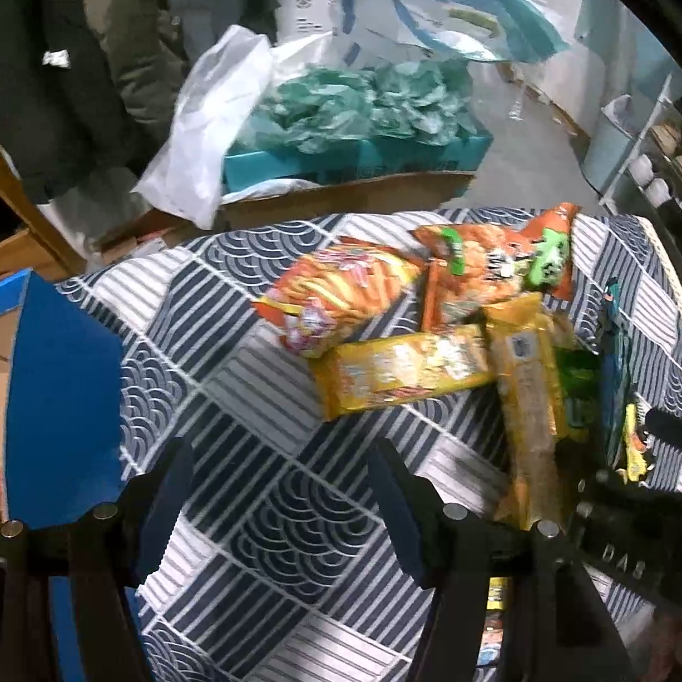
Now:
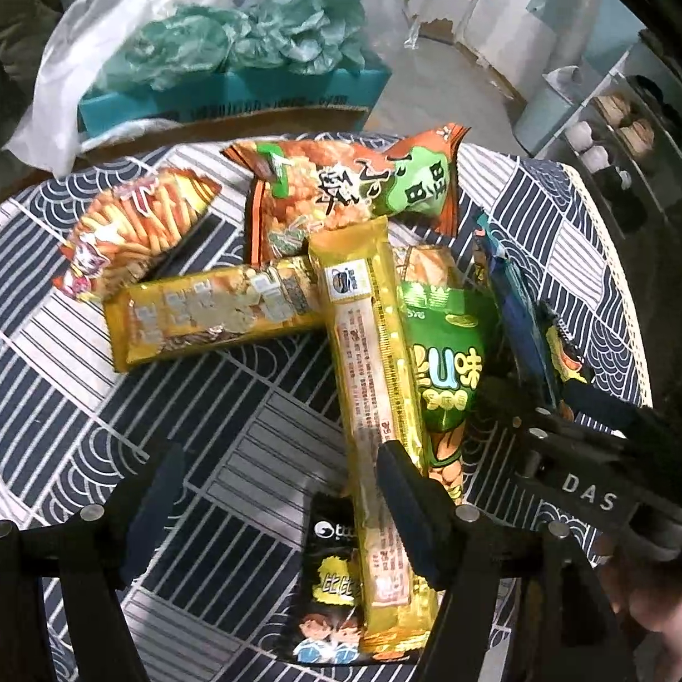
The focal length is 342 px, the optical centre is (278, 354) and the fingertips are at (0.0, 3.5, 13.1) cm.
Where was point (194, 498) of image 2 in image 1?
[376, 529]
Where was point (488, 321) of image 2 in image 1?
[596, 374]
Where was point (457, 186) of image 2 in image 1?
[570, 257]
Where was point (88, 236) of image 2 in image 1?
[316, 300]
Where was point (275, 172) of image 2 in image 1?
[454, 253]
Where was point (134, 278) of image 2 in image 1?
[341, 339]
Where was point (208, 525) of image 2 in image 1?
[385, 554]
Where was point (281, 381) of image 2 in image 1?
[450, 428]
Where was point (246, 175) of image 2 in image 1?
[418, 251]
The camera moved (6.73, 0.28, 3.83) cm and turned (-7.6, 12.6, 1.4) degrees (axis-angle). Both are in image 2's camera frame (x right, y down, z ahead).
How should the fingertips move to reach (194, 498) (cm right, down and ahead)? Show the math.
In image 1: (376, 529)
Lens distortion: too large to triangulate
Depth by eye ≈ 17.1 cm
Right of the camera ≈ -4.6 cm
Down from the camera ≈ 7.9 cm
From the fingertips = (right, down, depth) − fingertips = (-4.6, 7.9, 17.1) − (0.0, 3.5, 13.1) = (-4.6, 4.4, 4.0) cm
Would closing now pinch that exact spot? no
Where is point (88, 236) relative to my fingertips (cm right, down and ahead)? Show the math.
In image 1: (316, 300)
Lens distortion: too large to triangulate
Depth by eye ≈ 13.2 cm
Right of the camera ≈ -8.7 cm
Down from the camera ≈ -5.4 cm
From the fingertips = (right, down, depth) − fingertips = (-8.7, -5.4, 13.2) − (0.0, 3.5, 13.1) = (-8.7, -8.9, 0.1) cm
Would closing now pinch that exact spot? no
